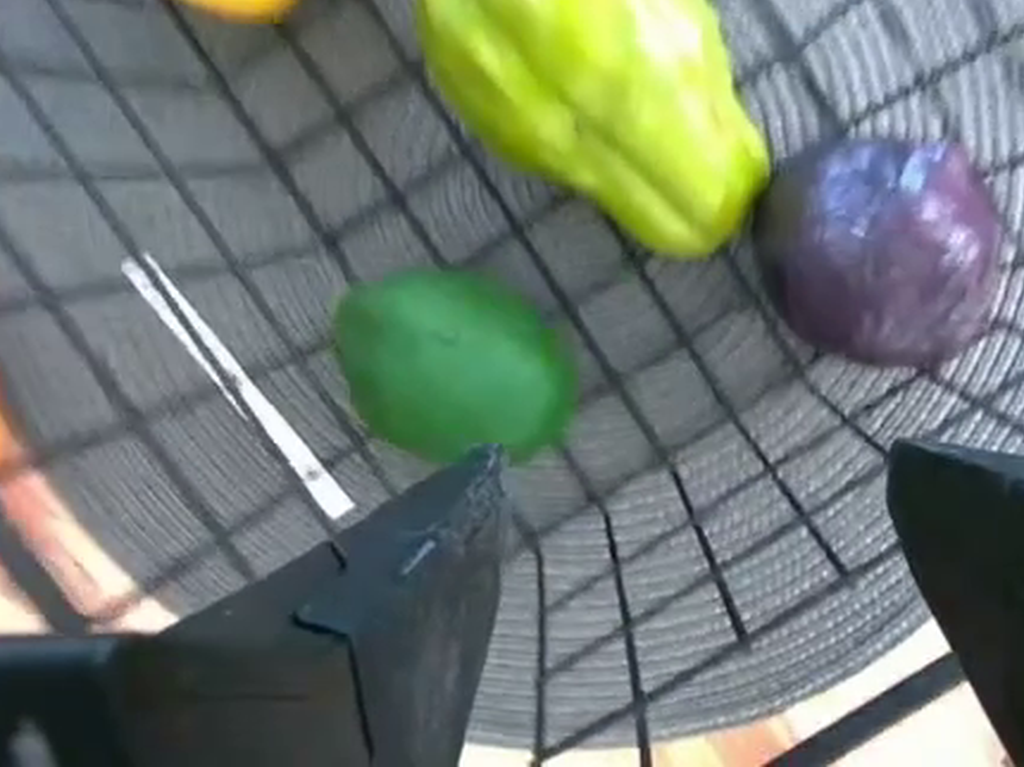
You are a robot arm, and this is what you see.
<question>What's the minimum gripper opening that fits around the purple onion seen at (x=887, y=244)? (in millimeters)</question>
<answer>Probably around 63 millimeters.</answer>
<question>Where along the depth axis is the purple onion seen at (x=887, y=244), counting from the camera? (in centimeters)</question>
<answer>Approximately 19.5 centimeters.</answer>
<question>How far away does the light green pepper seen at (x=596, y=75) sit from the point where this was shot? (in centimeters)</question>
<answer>18.5 centimeters or so.</answer>
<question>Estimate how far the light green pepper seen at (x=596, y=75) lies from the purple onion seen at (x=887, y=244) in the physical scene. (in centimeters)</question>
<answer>My estimate is 8.3 centimeters.</answer>
